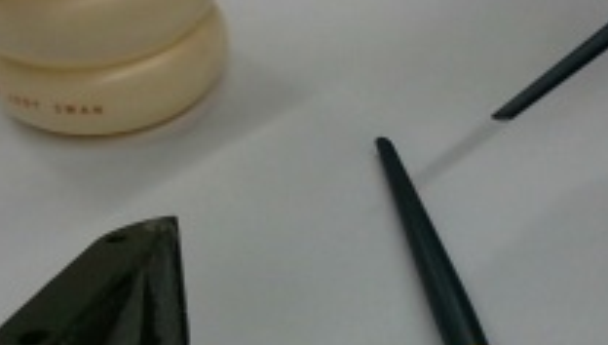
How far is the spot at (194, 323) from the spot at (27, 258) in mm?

65

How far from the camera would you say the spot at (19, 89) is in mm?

251

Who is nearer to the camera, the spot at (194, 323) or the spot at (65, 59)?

spot at (194, 323)

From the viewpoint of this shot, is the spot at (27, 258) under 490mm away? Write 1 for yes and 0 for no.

1

